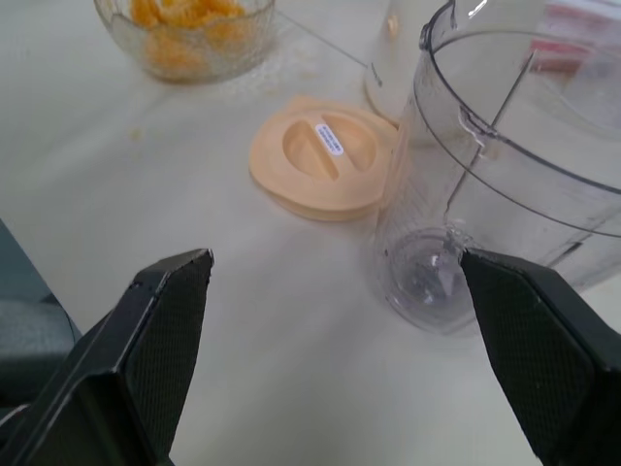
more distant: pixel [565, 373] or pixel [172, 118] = pixel [172, 118]
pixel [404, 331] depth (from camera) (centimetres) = 27
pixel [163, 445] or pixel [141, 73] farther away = pixel [141, 73]
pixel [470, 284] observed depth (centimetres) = 10
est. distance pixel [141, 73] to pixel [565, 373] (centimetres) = 44
